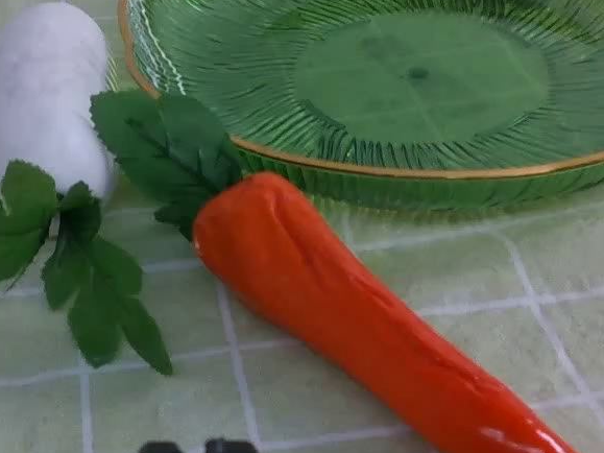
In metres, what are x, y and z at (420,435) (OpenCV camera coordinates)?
(0.033, 0.059, 0.269)

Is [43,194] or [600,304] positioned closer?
[43,194]

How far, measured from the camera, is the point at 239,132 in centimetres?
38.3

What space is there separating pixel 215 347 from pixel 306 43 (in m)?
0.190

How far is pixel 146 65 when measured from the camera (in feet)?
1.208

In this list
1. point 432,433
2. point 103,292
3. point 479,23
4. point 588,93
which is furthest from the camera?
point 479,23

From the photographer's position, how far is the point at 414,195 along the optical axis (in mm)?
322

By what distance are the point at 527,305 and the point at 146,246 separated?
5.08 inches

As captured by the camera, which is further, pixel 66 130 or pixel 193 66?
pixel 193 66

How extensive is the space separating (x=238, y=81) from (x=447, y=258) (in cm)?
13.4

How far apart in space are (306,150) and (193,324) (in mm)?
103

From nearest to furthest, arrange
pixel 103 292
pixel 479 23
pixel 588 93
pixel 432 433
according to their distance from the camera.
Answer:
pixel 432 433 → pixel 103 292 → pixel 588 93 → pixel 479 23

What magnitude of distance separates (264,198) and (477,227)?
0.292ft

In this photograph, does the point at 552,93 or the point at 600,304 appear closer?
the point at 600,304

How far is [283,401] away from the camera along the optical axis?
0.278 m

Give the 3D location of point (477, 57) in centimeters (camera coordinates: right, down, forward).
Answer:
(7.5, -7.2, 42.7)

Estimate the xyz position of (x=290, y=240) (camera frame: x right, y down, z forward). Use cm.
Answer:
(-0.3, 0.4, 28.0)

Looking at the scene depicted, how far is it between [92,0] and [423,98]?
18.5cm

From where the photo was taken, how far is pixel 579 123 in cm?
38.5

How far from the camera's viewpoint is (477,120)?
39.1 centimetres

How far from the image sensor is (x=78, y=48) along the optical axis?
0.352 metres

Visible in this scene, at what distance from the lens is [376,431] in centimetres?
27.0

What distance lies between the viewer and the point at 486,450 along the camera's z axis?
0.245 m
